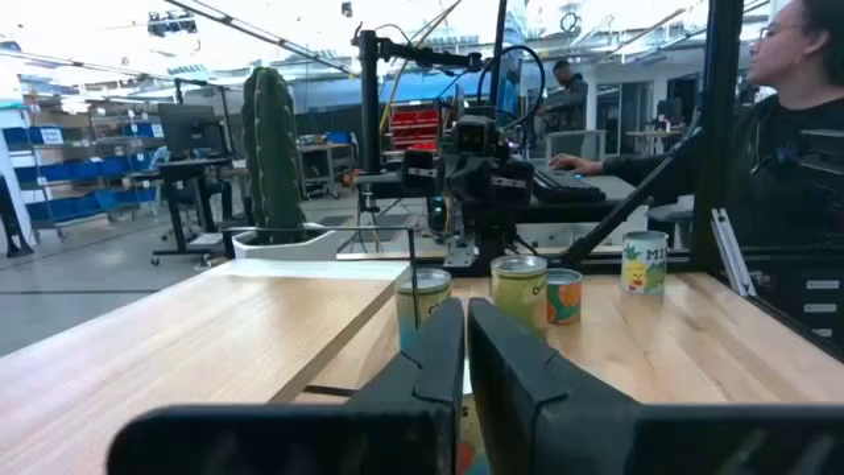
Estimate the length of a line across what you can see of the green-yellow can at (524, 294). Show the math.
Actual size ≈ 6.4 cm
Edges: (491, 294), (545, 294)
Size in pixels = 545 - 491 = 54 px
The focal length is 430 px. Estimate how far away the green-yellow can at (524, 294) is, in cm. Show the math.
Depth = focal length · actual size / size in pixels = 430 · 6.4 / 54 = 51.0 cm
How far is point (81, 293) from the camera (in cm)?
344.6
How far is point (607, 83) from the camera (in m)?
4.675
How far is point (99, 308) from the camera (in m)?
3.194
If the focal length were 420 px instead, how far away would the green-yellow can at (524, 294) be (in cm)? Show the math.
Depth = focal length · actual size / size in pixels = 420 · 6.4 / 54 = 49.8 cm
